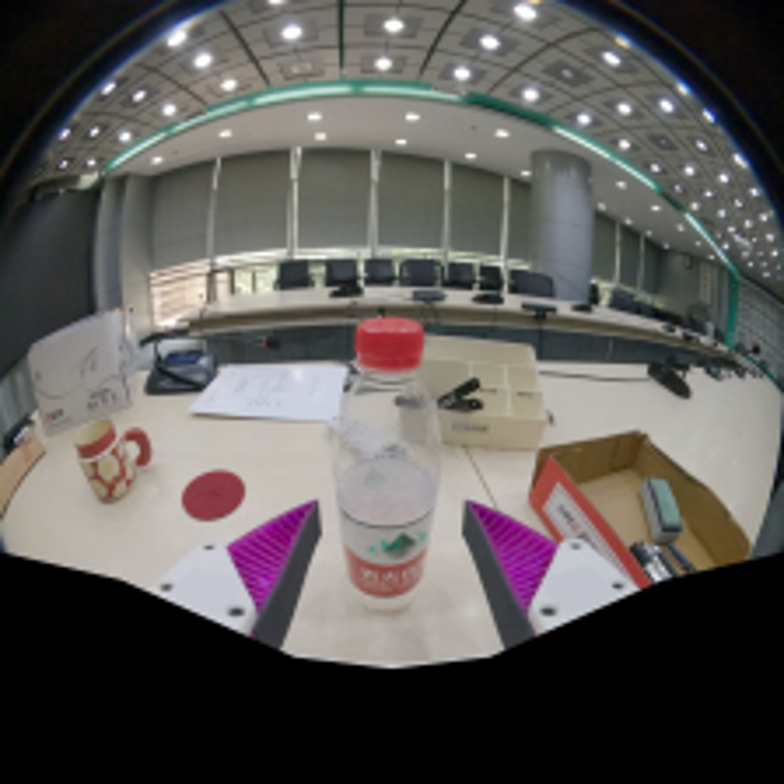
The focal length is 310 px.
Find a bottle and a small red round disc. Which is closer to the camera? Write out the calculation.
Bottle: at (386, 435), depth ~ 14.4 cm
Small red round disc: at (215, 495), depth ~ 31.7 cm
Comparison: 14.4 < 31.7
Closer to the camera: bottle
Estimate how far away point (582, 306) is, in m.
2.032
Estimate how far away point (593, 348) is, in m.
2.120
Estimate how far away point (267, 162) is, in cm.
361.8
